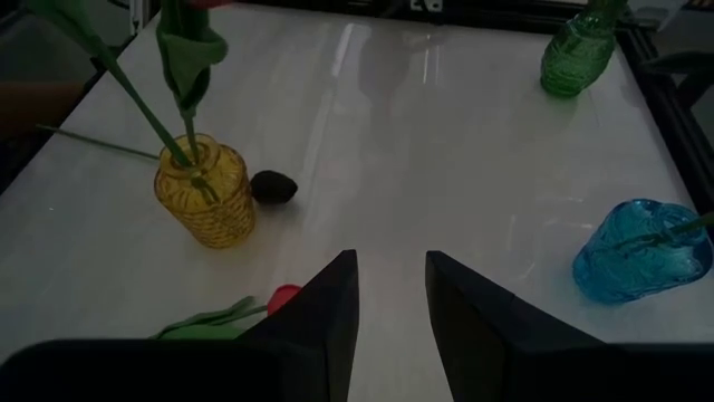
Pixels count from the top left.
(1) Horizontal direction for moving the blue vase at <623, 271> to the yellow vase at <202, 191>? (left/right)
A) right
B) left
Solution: B)
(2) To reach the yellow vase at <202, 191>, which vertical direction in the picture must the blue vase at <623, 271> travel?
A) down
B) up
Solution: B)
